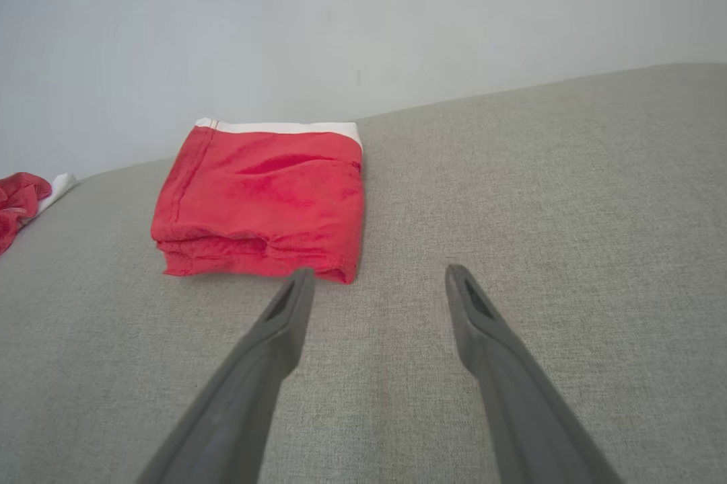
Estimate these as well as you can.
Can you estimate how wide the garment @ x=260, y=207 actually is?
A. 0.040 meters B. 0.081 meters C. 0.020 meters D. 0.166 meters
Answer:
D
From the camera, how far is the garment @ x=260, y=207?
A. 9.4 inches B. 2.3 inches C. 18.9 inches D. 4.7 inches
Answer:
A
